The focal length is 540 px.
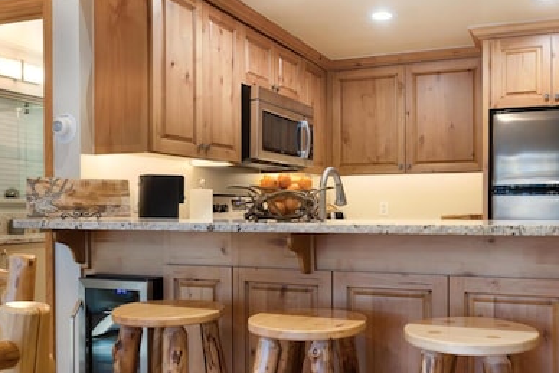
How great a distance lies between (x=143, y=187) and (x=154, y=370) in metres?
0.99

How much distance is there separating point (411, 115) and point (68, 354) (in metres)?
3.00

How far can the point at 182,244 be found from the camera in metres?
2.27

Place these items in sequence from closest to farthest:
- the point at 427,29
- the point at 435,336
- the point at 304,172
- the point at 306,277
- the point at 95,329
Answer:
the point at 435,336 < the point at 306,277 < the point at 95,329 < the point at 427,29 < the point at 304,172

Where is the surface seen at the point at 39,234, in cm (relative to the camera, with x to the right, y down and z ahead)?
(-194, 40, 468)

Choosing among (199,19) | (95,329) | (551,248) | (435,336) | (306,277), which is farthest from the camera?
(199,19)

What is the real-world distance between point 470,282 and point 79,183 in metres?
1.68

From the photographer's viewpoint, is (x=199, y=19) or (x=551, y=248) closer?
(x=551, y=248)

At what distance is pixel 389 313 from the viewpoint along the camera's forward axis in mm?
1853

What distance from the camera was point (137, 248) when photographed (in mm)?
2371

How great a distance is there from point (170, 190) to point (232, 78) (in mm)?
975

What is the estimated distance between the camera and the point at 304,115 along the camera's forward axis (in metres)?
4.07

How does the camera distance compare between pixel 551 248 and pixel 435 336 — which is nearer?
pixel 435 336

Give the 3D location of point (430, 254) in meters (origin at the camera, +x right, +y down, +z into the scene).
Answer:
(0.52, 0.23, 1.80)

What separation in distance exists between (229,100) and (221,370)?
190 centimetres

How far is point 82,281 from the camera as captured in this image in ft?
7.96

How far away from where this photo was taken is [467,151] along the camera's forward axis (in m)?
4.07

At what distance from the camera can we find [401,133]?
434 centimetres

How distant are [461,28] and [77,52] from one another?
243cm

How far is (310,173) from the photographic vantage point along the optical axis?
4541 mm

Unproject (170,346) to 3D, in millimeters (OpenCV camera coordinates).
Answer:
(-335, 502, 1708)

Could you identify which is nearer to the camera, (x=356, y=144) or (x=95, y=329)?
(x=95, y=329)

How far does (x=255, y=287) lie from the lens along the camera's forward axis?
2.10 metres
